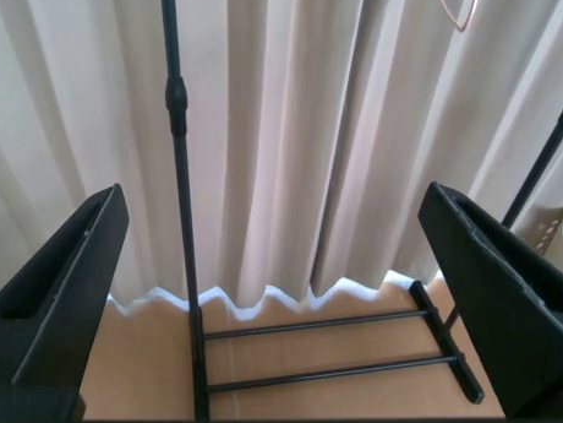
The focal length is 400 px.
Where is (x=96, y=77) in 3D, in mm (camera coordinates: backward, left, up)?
(-805, 387, 279)

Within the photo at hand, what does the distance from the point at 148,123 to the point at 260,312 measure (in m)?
0.72

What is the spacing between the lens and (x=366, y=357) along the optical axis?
4.040ft

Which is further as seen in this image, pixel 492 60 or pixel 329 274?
pixel 329 274

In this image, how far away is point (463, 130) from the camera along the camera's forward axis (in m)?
1.07

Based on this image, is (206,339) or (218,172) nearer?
(218,172)

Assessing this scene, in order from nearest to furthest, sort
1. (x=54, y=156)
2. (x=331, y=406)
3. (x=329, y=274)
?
(x=54, y=156) < (x=331, y=406) < (x=329, y=274)

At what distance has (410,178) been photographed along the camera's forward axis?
1.08m

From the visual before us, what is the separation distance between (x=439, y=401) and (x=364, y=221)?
541 mm

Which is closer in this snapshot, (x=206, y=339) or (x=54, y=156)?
(x=54, y=156)

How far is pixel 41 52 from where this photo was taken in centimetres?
73.1

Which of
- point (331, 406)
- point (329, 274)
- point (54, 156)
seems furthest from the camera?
point (329, 274)

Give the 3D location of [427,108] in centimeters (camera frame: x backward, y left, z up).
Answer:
(-95.3, -33.2, 23.7)

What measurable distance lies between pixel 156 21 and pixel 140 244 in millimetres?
651

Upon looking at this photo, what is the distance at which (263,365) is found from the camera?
1181 mm

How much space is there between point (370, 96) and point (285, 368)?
0.79 m

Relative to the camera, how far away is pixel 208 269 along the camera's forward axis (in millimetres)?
1250

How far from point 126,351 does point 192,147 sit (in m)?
0.67

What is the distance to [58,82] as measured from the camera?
774 millimetres

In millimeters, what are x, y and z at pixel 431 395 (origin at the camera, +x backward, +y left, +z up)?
(-1158, -418, -516)

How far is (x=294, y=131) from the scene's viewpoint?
0.99 meters

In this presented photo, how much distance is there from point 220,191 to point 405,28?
57.4 cm

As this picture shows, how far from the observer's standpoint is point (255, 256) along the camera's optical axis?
118.9 cm
